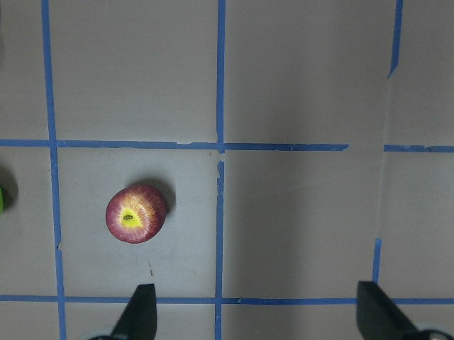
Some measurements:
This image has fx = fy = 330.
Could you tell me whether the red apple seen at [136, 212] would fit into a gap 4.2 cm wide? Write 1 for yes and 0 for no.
0
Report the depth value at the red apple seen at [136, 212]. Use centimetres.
The picture puts the red apple seen at [136, 212] at a depth of 42.2 cm.
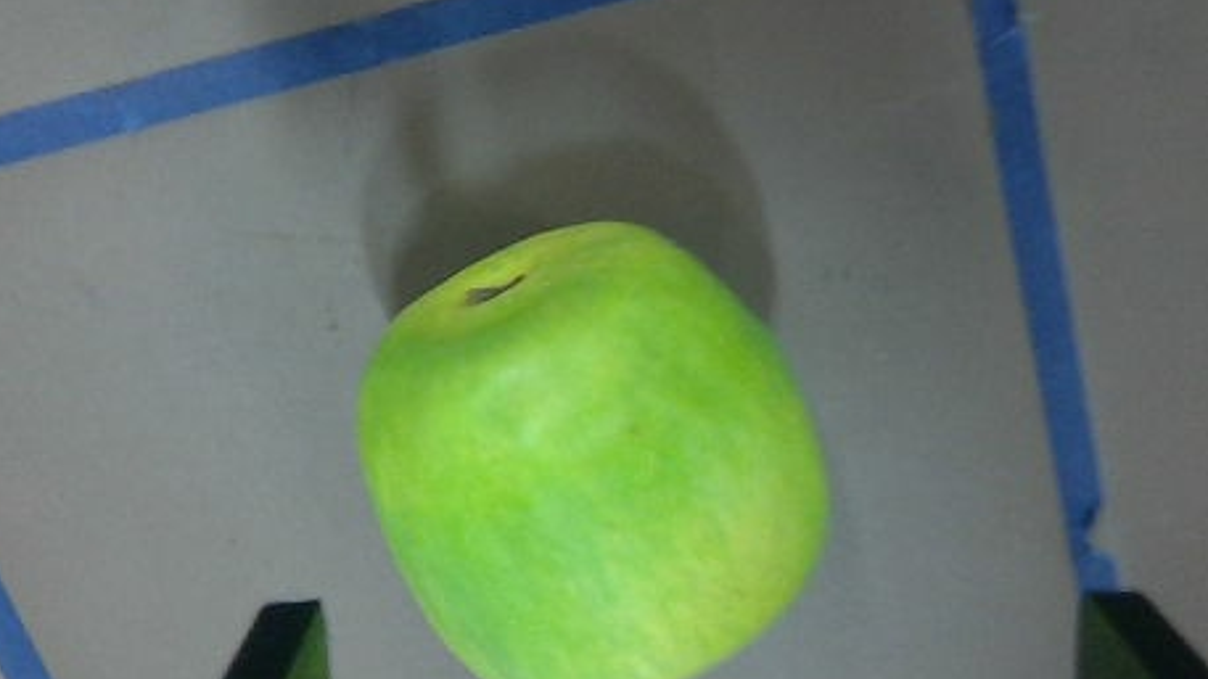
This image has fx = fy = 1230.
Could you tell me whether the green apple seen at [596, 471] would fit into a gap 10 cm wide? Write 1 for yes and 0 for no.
1
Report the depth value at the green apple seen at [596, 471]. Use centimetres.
The picture puts the green apple seen at [596, 471] at a depth of 19.2 cm.
